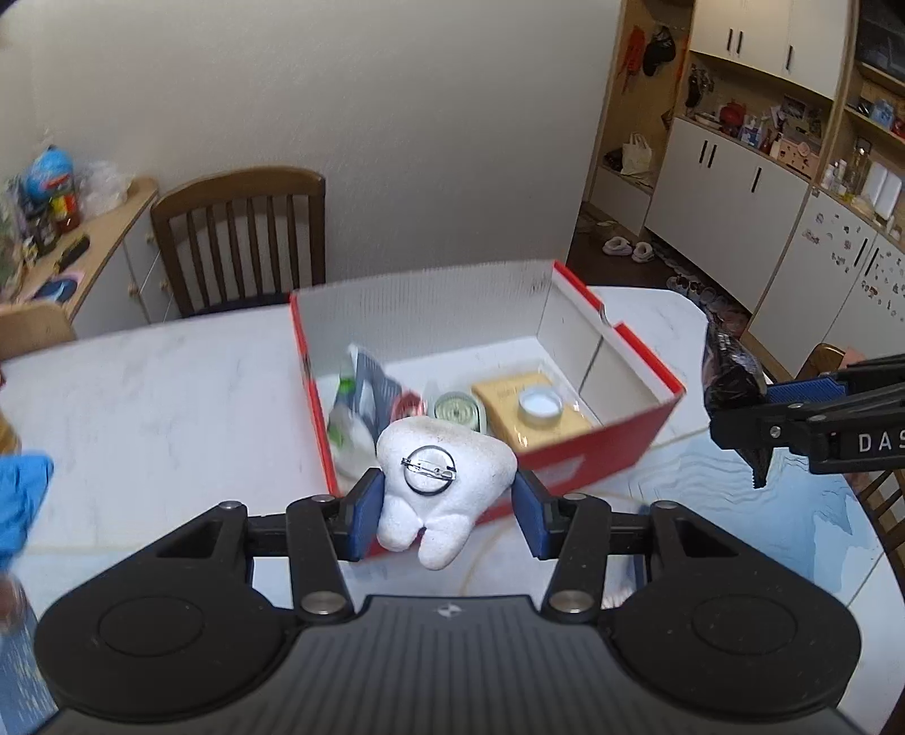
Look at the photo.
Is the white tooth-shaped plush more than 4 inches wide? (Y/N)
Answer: N
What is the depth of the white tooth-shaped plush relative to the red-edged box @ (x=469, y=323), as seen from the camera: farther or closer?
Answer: Closer
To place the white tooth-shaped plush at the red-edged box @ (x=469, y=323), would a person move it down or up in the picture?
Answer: Up
